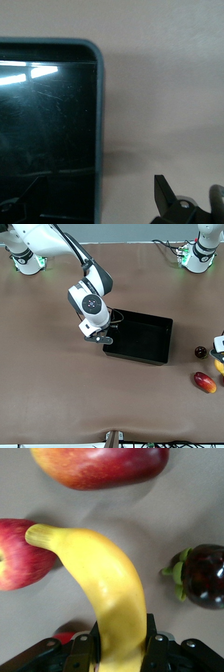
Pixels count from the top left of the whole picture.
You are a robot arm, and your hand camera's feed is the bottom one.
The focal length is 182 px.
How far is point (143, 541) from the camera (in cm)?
20.2
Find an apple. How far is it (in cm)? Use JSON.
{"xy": [10, 560], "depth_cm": 15.5}
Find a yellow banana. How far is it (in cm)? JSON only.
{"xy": [105, 583], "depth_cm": 11.1}
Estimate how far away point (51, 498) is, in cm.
20.2
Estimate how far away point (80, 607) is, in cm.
23.1
